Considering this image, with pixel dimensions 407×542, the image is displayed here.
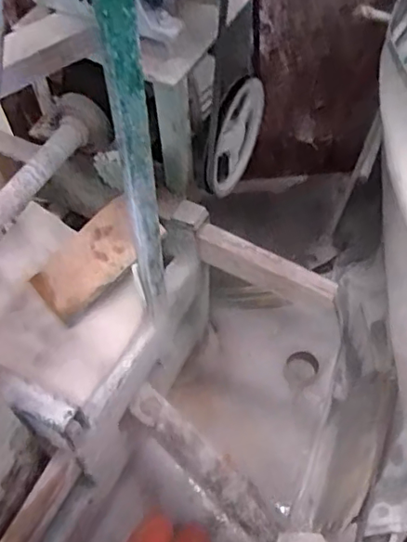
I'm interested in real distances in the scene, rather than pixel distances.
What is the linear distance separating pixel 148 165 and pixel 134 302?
308 mm

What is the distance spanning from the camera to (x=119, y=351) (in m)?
0.950

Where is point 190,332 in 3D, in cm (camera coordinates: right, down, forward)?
(-2.8, 15.1, 125.6)

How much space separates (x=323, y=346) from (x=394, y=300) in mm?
382

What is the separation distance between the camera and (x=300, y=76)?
4.774ft

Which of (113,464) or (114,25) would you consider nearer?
(114,25)

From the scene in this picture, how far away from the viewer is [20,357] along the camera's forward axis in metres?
0.951

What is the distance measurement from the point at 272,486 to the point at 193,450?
37.5 centimetres

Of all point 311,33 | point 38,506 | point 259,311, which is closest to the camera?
point 38,506

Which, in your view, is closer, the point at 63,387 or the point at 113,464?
the point at 63,387

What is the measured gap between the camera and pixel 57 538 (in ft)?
3.230

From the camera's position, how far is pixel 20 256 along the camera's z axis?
1.042m

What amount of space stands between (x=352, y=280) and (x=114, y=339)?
73.6 centimetres

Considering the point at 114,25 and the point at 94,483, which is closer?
the point at 114,25

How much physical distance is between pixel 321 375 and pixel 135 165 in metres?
0.857

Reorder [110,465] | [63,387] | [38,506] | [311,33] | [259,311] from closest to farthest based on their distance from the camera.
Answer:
[38,506]
[63,387]
[110,465]
[311,33]
[259,311]

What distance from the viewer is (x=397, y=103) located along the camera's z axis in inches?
35.64

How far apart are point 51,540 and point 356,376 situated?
0.784 m

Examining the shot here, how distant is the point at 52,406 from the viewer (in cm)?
80.9

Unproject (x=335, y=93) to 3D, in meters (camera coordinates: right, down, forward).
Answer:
(0.355, -0.460, 1.530)

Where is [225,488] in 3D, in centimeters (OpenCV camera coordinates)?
(3.7, 37.4, 89.2)

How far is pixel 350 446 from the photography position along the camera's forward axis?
1.196m

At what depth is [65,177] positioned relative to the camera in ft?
3.599
